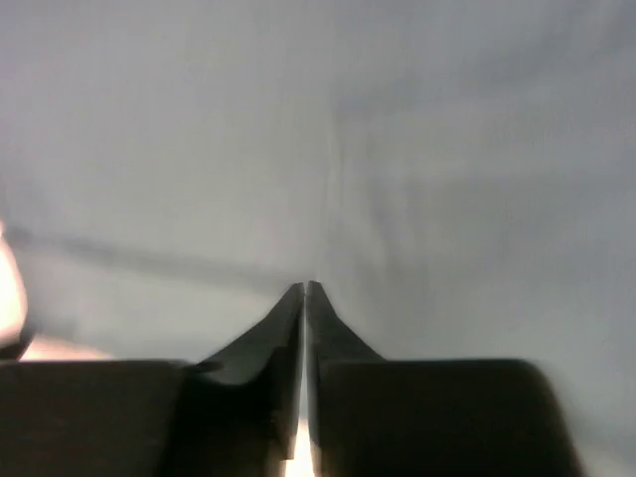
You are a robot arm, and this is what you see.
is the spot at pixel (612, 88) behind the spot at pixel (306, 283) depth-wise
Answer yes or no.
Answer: no
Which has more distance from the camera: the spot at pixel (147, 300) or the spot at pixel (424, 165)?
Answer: the spot at pixel (147, 300)
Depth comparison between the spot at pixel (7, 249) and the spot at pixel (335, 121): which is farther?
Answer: the spot at pixel (7, 249)
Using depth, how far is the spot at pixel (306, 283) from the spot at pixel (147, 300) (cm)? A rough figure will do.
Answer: 18 cm
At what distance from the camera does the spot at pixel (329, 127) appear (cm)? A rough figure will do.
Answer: 23 cm
